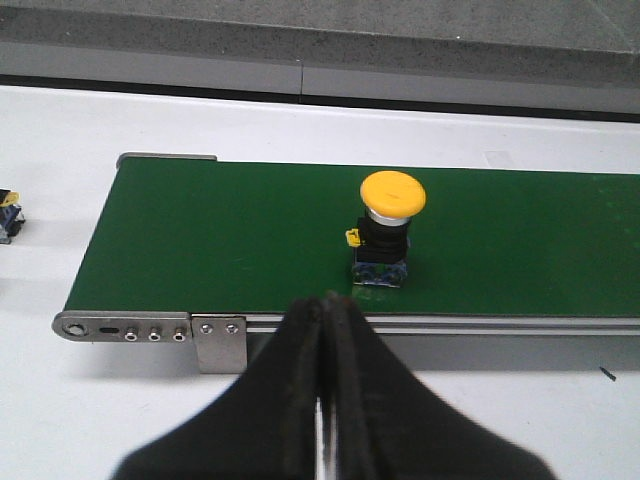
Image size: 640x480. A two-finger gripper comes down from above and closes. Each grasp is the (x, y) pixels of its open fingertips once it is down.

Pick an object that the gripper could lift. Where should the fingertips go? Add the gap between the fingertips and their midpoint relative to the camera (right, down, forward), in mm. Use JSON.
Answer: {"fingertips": [[338, 216], [432, 237]], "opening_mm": 61, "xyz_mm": [41, 6, 314]}

